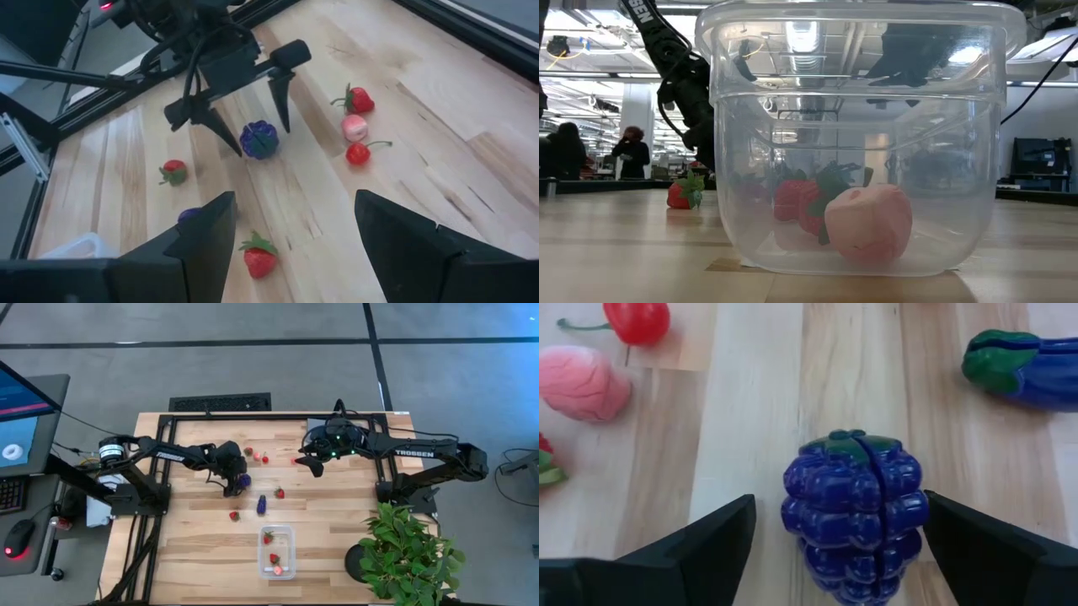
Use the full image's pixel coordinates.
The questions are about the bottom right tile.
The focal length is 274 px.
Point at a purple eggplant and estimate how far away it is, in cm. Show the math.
Location: (1022, 371)
Opposite edges: (1018, 402), (1025, 333)
Span in pixels = sqrt((1025 - 1018)**2 + (402 - 333)**2) = 69 px
True span ~ 3.1 cm
Distance = focal length * true span / span in pixels = 274 * 3.1 / 69 = 12.3 cm
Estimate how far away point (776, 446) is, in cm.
12.5
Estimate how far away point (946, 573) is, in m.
0.089
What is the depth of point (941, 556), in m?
0.091
